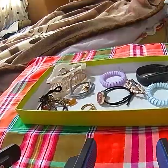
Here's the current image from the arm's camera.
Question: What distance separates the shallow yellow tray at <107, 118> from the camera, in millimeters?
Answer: Approx. 211 mm.

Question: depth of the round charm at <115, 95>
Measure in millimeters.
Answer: Approx. 275 mm.

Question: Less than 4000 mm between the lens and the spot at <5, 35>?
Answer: Yes.

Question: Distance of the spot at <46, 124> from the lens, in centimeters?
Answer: Approx. 26.0 cm.

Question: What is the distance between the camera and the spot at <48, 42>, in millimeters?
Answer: Approx. 671 mm.

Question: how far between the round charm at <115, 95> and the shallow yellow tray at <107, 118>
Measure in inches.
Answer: Approx. 2.9 in.

